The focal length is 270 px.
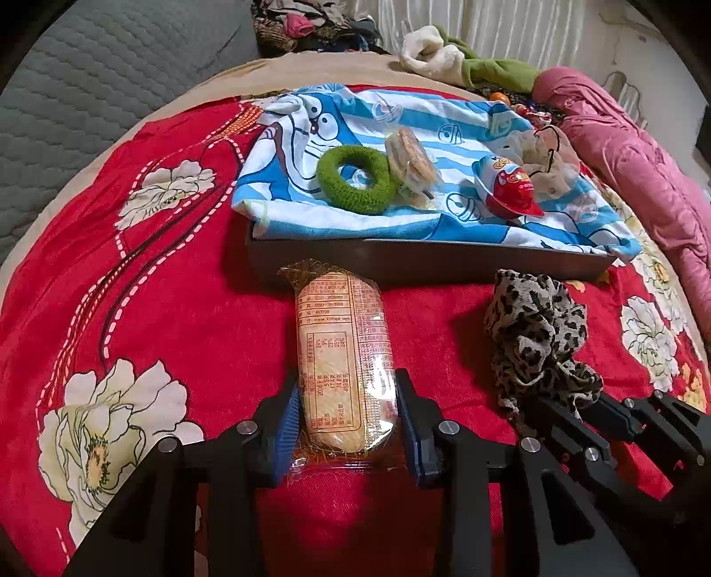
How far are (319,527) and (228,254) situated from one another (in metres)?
0.156

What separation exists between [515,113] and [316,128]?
24.9cm

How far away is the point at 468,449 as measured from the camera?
66 mm

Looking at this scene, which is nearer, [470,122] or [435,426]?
[435,426]

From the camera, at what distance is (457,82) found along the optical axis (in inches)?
24.37

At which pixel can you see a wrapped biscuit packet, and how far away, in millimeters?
(342, 355), 106 millimeters

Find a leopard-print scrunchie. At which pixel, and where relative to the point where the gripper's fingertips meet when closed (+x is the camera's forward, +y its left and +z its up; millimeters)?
(533, 329), offset (-28, -81, 24)

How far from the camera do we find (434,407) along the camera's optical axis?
0.291 ft

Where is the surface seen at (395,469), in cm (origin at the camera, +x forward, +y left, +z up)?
(9.7, -1.8, -6.8)

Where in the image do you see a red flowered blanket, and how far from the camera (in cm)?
[178, 284], 14.1 cm

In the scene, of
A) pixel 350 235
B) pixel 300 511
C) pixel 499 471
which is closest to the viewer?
pixel 499 471

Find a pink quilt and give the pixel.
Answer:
(631, 160)

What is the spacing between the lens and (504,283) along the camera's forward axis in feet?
0.370

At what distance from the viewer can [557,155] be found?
0.181 metres

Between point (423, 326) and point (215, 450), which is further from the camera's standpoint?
point (423, 326)

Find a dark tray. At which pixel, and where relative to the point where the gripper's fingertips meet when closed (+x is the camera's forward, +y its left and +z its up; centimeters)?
(400, 262), offset (1.4, -2.7, 5.7)

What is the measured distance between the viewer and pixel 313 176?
0.701 feet

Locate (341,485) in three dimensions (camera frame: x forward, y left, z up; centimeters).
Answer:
(9.3, 0.4, -7.3)

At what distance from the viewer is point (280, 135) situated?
0.172 meters

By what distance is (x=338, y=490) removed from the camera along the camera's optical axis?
91 millimetres

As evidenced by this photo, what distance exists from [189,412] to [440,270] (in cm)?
15.0

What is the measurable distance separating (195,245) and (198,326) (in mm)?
66
